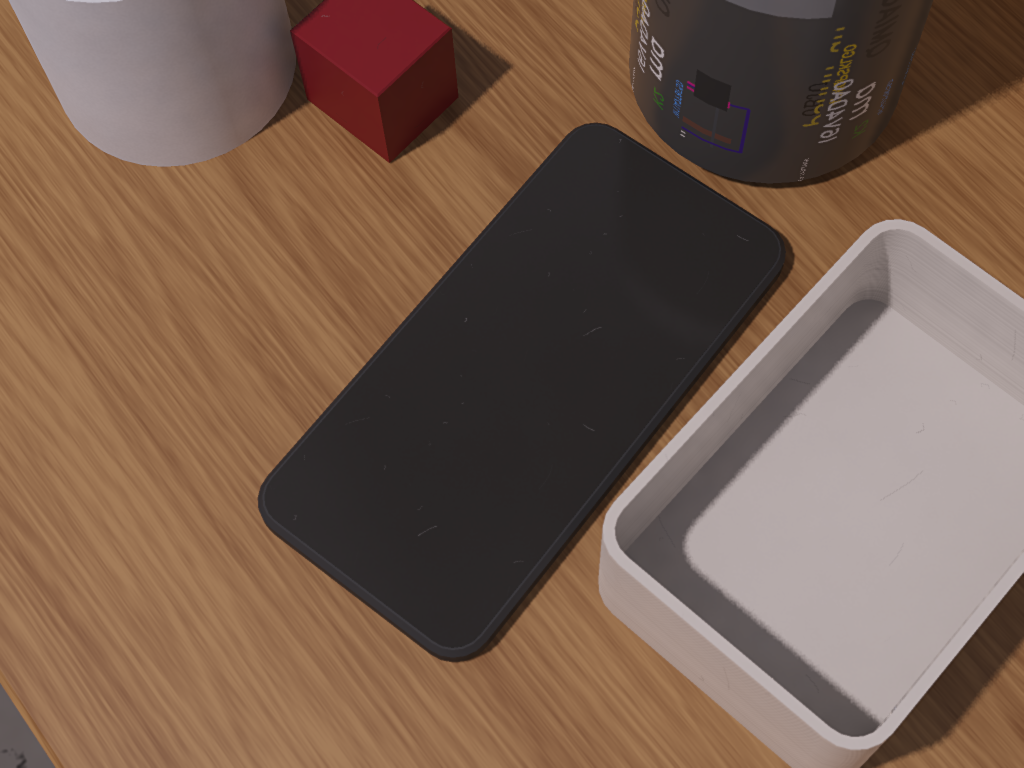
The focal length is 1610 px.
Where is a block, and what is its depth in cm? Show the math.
Location: (377, 68)
Opposite edges: (311, 11), (442, 112)
Span in pixels = sqrt((442 - 311)^2 + (112 - 11)^2) = 165 px
Physical span ≈ 4.7 cm
Distance = focal length * physical span / span in pixels = 1610 * 4.7 / 165 = 45.9 cm
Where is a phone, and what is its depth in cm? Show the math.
Location: (521, 389)
Opposite edges: (351, 593), (684, 171)
Span in pixels = sqrt((684 - 351)^2 + (593 - 171)^2) = 538 px
Physical span ≈ 14.8 cm
Distance = focal length * physical span / span in pixels = 1610 * 14.8 / 538 = 44.3 cm
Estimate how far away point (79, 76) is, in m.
0.42
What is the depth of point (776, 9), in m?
0.38
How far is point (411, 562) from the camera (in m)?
0.40
